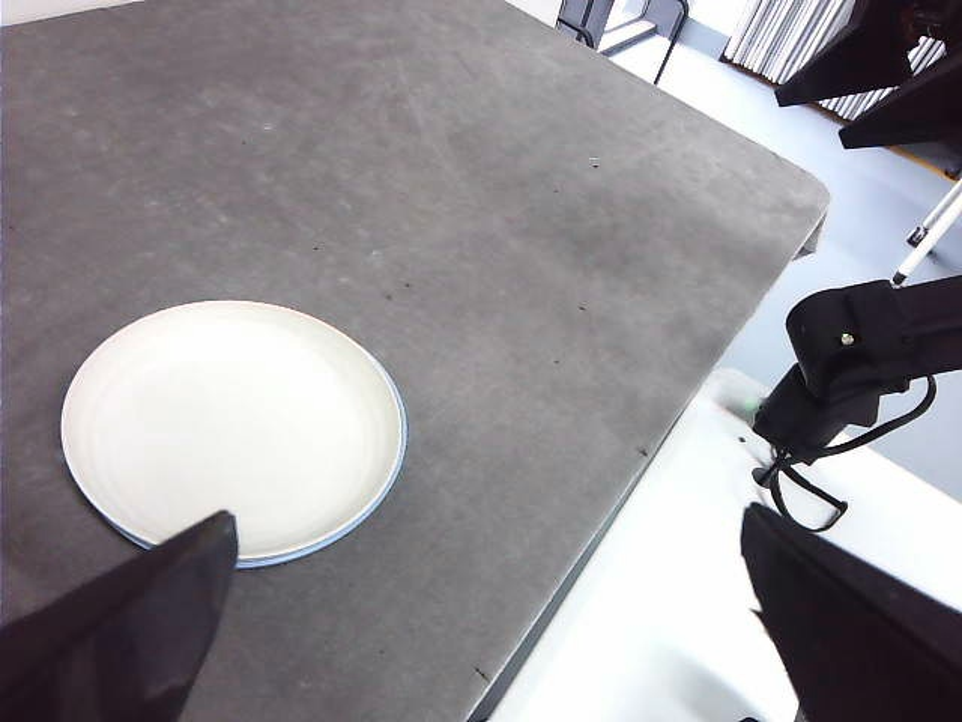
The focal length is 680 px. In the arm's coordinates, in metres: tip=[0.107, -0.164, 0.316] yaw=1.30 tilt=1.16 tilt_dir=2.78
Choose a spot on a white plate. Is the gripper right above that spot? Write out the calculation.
White plate: pixel (242, 406)
Going straight down, the gripper lands: below the image
Gap right in the image ≈ -0.123 m
Gap up in the image ≈ 0.253 m
Image right, in the arm's axes = (cos(yaw), sin(yaw)) = (cos(1.30), sin(1.30)) = (0.267, 0.964)
Image up, in the arm's axes = (-sin(yaw), cos(yaw)) = (-0.964, 0.267)
Move = gap right × image right + gap up × image up = -0.123 × (0.267, 0.964) + 0.253 × (-0.964, 0.267) = (-0.277, -0.051) m
New position = tip + move = (0.107, -0.164) + (-0.277, -0.051) = (-0.170, -0.215) m
Distance to move = √((-0.277)² + (-0.051)²) = 0.282 m
Lined up (within 0.02 m)? 0.282 ≥ 0.02, so no
